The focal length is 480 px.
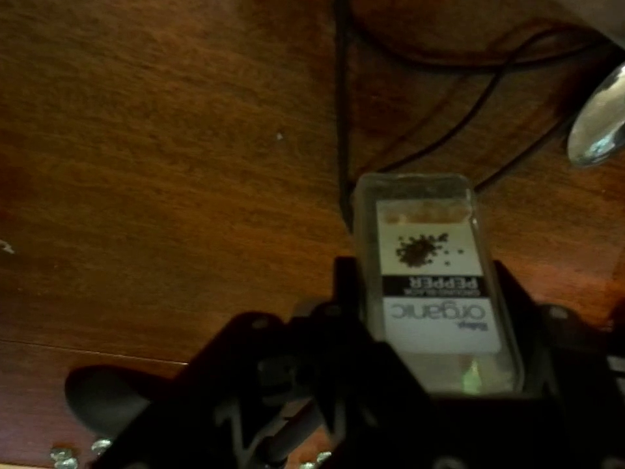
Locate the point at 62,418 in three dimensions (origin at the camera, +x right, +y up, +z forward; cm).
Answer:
(-19.1, -14.1, 37.3)

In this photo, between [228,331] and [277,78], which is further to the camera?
[277,78]

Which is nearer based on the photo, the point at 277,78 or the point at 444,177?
the point at 444,177

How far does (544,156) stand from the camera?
0.225 m

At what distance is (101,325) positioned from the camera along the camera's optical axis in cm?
29.4

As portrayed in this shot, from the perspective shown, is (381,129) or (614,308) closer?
(381,129)

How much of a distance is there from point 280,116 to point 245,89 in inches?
0.73

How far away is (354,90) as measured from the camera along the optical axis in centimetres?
19.6

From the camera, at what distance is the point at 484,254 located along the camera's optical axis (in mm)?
144

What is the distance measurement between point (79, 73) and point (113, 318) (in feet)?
0.517

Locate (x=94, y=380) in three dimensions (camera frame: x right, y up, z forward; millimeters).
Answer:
(-144, -96, 321)

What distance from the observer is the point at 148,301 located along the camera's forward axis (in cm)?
28.1

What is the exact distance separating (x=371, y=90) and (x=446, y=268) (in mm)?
90

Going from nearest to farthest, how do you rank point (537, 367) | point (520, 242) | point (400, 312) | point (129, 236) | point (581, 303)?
point (537, 367), point (400, 312), point (129, 236), point (520, 242), point (581, 303)

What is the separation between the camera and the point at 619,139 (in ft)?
0.691

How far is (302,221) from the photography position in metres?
0.245

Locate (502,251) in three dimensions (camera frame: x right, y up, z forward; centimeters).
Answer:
(10.9, -1.0, 27.1)

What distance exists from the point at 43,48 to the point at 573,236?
26.9 centimetres

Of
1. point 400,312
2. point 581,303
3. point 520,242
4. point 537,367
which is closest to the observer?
point 537,367

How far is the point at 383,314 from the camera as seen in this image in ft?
0.442

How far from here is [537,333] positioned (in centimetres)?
11.6

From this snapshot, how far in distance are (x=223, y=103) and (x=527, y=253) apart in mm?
189

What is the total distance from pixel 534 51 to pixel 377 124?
6.8 centimetres
